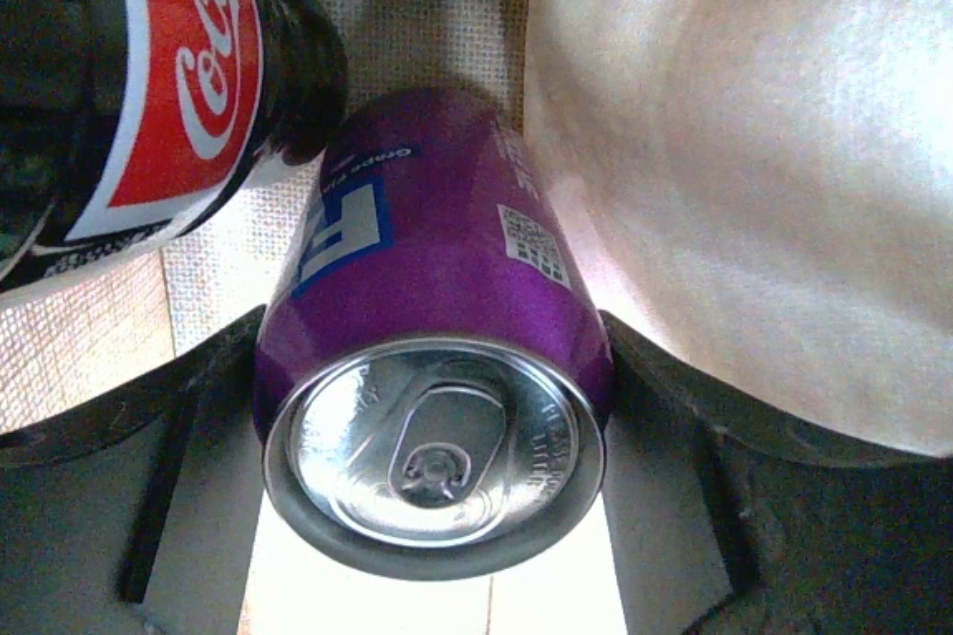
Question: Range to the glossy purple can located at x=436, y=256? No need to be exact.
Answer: 108 mm

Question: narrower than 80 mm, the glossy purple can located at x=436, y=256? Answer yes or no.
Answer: yes

